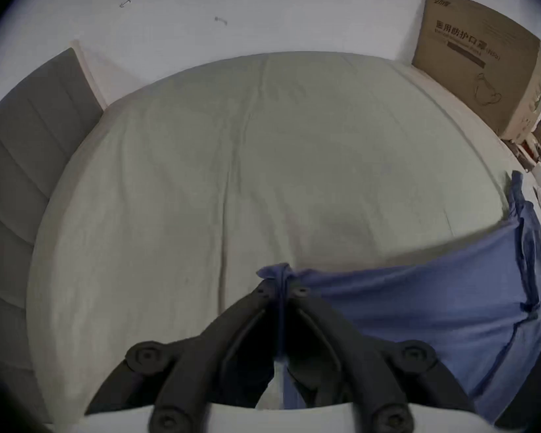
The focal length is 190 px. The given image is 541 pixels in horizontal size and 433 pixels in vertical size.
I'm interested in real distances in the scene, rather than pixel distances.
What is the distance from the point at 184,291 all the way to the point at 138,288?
6.0cm

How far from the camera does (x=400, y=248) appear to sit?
160mm

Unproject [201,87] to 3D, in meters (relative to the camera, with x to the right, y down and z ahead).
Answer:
(-0.185, -0.330, 0.388)

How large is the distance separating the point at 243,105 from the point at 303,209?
0.816 feet

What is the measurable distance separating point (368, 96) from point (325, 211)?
1.050 ft

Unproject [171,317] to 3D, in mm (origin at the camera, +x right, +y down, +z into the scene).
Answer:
(-94, 96, 146)

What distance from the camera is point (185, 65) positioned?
1.705 ft

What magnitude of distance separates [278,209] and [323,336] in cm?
14.4

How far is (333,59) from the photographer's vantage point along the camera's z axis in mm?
464

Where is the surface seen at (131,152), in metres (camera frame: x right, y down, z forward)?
(-0.266, -0.115, 0.278)

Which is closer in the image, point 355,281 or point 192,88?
point 355,281

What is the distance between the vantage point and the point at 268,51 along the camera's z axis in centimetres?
53.5

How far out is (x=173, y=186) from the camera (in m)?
0.222

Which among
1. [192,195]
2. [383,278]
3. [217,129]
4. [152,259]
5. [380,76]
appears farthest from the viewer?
[380,76]

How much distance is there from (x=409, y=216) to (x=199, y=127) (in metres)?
0.340

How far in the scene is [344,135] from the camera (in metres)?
0.245

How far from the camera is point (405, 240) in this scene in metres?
0.163

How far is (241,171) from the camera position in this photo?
0.223 m

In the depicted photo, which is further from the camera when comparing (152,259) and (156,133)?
(156,133)

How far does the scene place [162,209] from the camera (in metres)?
0.206

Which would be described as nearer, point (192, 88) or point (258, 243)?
point (258, 243)

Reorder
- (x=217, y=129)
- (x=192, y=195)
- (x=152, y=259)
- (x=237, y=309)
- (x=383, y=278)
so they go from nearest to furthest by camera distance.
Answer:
(x=237, y=309) → (x=383, y=278) → (x=152, y=259) → (x=192, y=195) → (x=217, y=129)

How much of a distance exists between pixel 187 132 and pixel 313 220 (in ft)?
0.847
